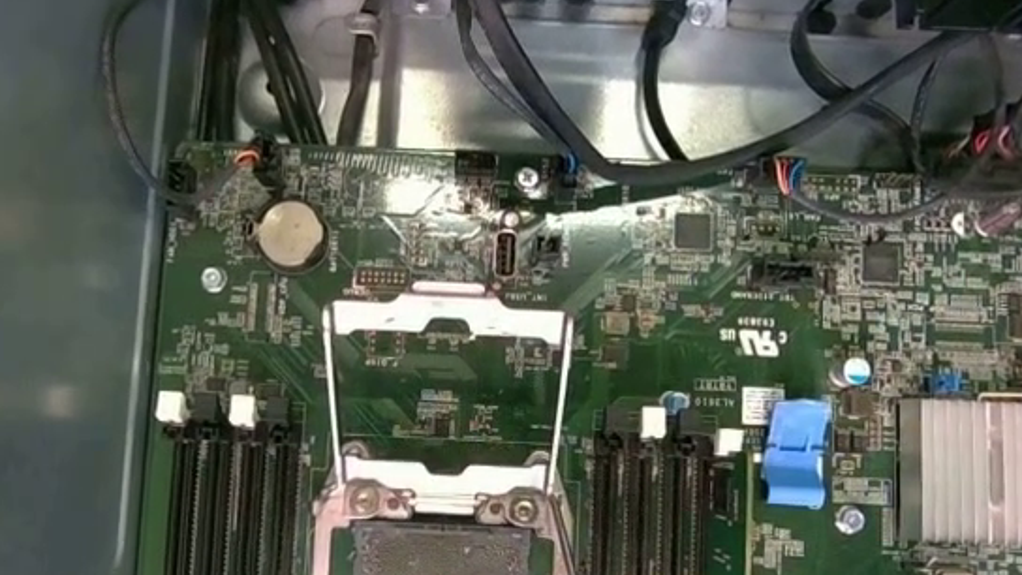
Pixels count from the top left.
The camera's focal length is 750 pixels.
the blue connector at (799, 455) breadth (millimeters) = 18
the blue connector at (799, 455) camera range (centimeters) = 21.8
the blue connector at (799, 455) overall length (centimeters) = 3.1
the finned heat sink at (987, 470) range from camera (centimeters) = 20.9
